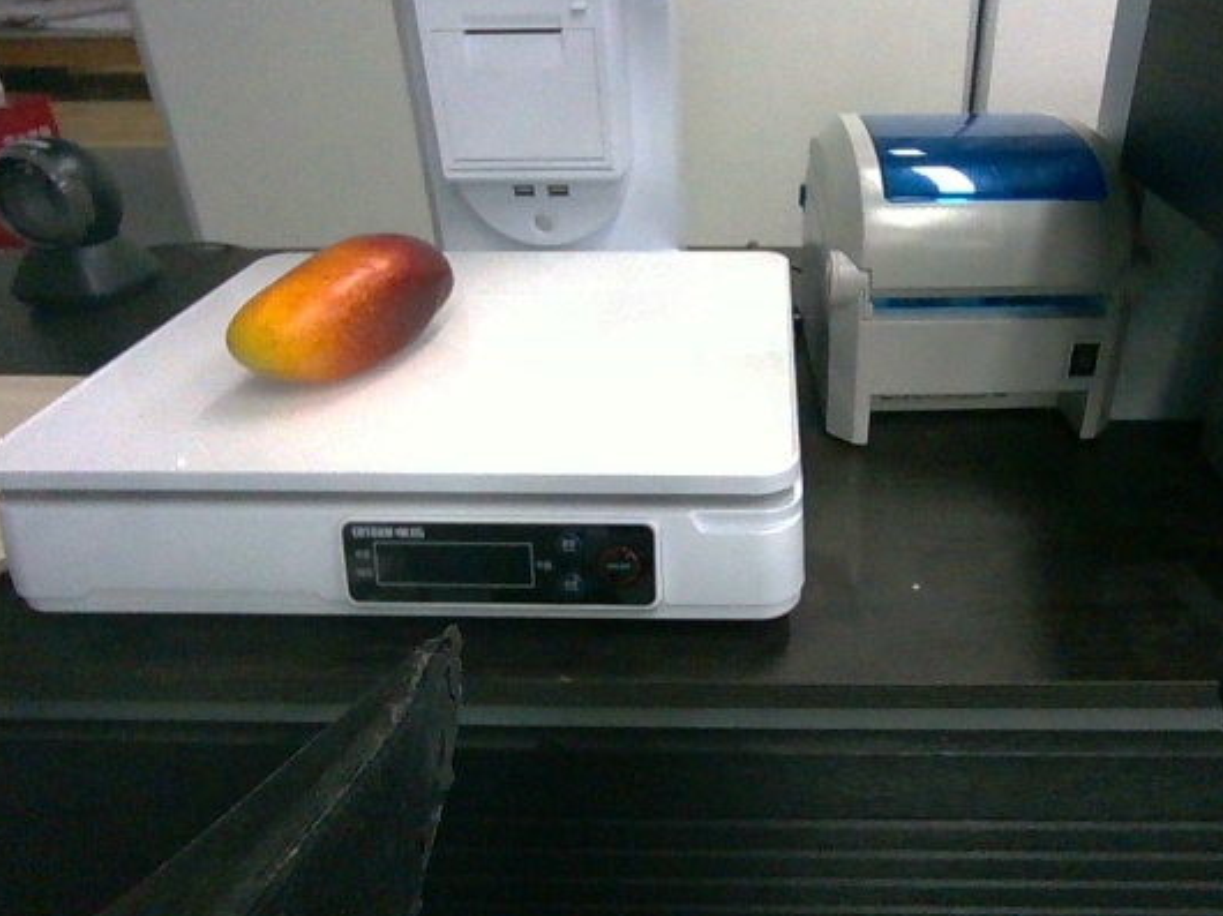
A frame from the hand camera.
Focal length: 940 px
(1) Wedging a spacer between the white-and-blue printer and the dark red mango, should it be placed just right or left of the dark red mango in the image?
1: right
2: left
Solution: 1
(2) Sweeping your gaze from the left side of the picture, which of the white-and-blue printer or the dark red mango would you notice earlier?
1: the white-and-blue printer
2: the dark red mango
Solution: 2
